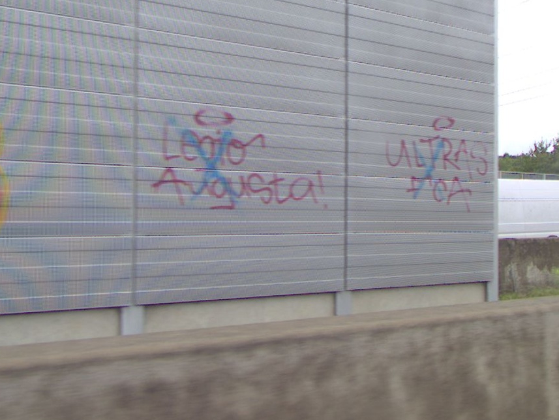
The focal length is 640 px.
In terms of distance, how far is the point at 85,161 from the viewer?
179 inches

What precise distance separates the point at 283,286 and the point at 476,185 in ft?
8.36

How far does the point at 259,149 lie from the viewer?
17.6 feet

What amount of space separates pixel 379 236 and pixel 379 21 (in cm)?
195

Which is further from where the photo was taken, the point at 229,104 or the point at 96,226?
the point at 229,104

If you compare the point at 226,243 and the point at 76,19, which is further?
the point at 226,243

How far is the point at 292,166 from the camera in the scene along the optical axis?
552 centimetres

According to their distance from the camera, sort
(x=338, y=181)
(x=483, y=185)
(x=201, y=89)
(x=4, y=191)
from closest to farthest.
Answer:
1. (x=4, y=191)
2. (x=201, y=89)
3. (x=338, y=181)
4. (x=483, y=185)

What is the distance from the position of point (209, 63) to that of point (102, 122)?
101 cm

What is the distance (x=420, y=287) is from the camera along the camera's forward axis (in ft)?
21.1

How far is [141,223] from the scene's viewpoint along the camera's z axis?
4.74 meters

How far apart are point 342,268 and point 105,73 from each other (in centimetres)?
266

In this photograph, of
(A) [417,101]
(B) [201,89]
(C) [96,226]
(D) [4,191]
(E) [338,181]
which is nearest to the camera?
(D) [4,191]

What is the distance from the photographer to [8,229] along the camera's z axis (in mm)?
4259

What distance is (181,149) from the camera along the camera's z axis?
16.2 ft

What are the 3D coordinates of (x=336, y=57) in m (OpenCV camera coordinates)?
(0.51, -1.30, 5.74)

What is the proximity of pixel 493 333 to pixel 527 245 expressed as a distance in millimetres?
9669

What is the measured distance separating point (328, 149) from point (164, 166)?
5.15 ft

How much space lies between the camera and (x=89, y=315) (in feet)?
15.2

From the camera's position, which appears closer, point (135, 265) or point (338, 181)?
point (135, 265)

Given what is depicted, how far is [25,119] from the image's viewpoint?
4.31m

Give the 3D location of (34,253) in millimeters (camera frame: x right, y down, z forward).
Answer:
(-1690, 290, 4365)

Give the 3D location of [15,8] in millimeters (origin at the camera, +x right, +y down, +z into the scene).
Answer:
(-1780, -1303, 4242)
